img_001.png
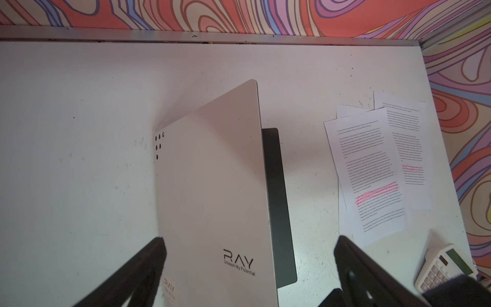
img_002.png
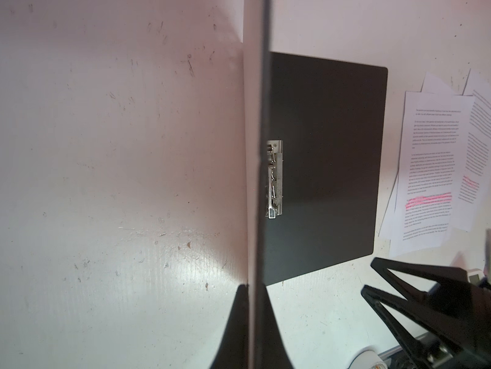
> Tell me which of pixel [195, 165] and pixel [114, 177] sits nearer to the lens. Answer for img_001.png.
pixel [195, 165]
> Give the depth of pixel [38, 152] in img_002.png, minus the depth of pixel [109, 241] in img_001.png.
-3.3 inches
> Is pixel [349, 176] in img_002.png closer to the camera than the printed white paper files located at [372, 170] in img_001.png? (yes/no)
yes
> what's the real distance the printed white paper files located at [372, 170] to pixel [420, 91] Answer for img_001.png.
~12.3 inches
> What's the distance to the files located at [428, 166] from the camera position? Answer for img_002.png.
~16.3 inches
